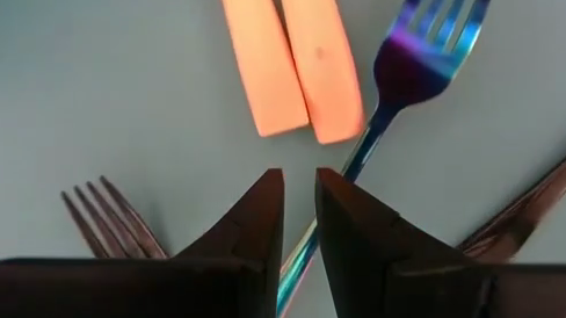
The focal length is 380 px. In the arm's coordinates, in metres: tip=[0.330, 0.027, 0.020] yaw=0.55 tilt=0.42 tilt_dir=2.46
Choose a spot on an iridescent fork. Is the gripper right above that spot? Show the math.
Iridescent fork: at (433, 21)
Going straight down, the gripper lands at: (301, 173)
Offset right in the picture ≈ 0.046 m
Offset up in the picture ≈ 0.054 m
Picture right, in the arm's axes = (cos(yaw), sin(yaw)) = (cos(0.55), sin(0.55)) = (0.853, 0.523)
Picture up, in the arm's axes = (-sin(yaw), cos(yaw)) = (-0.523, 0.853)
Move = offset right · picture right + offset up · picture up = 0.046 · (0.853, 0.523) + 0.054 · (-0.523, 0.853) = (0.011, 0.070) m
Target = tip + move = (0.330, 0.027) + (0.011, 0.070) = (0.341, 0.097) m
Distance to move = √(0.011² + 0.070²) = 0.071 m
Lined up (within 0.02 m)? 0.071 ≥ 0.02, so no
